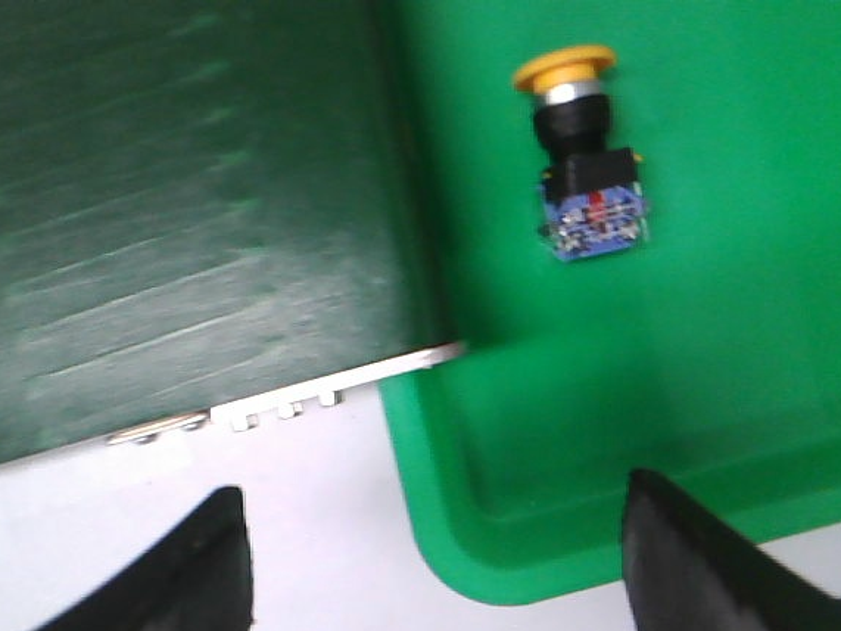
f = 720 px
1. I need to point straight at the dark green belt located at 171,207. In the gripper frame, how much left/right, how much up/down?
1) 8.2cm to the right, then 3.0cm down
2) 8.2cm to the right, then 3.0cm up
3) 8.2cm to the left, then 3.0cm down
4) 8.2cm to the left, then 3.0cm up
4)
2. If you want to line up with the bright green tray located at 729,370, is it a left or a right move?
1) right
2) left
1)
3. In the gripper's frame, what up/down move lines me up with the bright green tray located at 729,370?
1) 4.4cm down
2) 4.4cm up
1)
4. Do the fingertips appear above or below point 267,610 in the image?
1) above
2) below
1)
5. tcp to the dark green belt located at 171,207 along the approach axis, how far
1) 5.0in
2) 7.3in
1)
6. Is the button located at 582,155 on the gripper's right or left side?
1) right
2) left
1)
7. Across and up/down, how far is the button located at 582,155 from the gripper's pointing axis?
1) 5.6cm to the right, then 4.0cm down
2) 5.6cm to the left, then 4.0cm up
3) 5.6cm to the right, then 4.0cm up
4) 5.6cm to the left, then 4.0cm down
3)
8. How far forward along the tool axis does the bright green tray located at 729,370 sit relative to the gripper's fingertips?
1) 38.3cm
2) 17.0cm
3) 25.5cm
2)
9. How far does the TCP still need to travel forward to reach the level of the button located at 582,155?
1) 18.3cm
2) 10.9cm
1)
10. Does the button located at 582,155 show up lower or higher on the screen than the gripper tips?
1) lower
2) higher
2)
